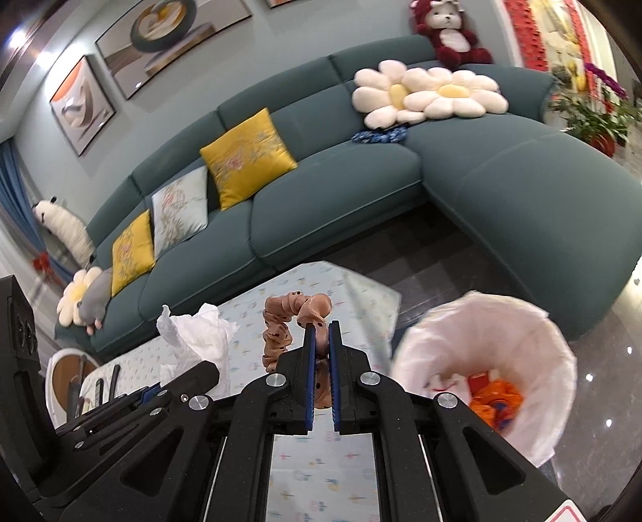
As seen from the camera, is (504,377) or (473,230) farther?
(473,230)

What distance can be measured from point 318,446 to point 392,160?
886 mm

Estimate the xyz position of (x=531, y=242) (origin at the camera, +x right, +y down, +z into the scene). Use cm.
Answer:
(44.7, -5.9, 39.2)

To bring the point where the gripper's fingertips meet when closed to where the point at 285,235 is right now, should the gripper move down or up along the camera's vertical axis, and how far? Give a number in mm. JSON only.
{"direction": "up", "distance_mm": 158}

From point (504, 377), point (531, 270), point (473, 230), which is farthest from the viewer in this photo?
point (473, 230)

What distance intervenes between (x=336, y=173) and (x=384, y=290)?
1.716ft

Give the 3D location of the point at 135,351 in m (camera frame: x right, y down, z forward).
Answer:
(-0.602, 0.260, 0.602)

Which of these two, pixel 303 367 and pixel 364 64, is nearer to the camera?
pixel 303 367

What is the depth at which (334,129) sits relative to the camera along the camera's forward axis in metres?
1.137

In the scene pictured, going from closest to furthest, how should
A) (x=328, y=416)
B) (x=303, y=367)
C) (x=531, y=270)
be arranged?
1. (x=303, y=367)
2. (x=328, y=416)
3. (x=531, y=270)

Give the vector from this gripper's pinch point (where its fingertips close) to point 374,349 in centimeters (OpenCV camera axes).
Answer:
(7.8, 8.3, 23.1)

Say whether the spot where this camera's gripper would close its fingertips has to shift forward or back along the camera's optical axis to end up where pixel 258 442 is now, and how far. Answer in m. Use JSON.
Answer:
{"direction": "back", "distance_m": 0.080}

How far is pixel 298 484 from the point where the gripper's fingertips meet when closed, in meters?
0.276

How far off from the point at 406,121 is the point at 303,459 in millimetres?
1273

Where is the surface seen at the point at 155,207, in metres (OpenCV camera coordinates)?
(-0.950, -0.358, 1.156)

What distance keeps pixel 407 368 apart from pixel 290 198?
77.4 cm

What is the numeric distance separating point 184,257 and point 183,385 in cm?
104.1

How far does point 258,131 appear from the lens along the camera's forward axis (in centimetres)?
104.9

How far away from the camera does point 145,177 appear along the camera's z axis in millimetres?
1207

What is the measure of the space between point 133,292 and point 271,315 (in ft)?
4.400

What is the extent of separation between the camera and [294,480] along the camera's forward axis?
24.7cm

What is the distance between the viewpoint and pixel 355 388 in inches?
3.00

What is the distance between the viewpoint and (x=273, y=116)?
1135 mm

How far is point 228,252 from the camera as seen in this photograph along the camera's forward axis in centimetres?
90.5

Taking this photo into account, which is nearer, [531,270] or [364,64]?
[531,270]

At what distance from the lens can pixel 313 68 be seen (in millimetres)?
1048

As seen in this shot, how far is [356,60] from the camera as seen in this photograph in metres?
1.029
